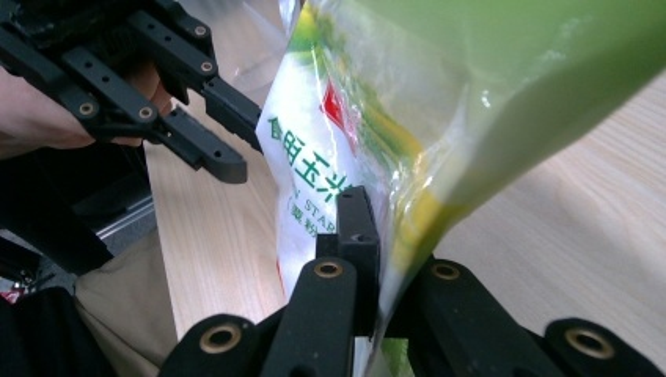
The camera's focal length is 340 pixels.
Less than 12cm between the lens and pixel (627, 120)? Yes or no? no
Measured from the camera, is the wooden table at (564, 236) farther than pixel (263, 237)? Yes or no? no
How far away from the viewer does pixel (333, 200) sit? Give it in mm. 130mm
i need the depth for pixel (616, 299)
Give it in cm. 16.3cm
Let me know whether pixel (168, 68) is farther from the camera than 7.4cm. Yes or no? yes
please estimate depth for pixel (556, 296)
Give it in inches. 6.7in
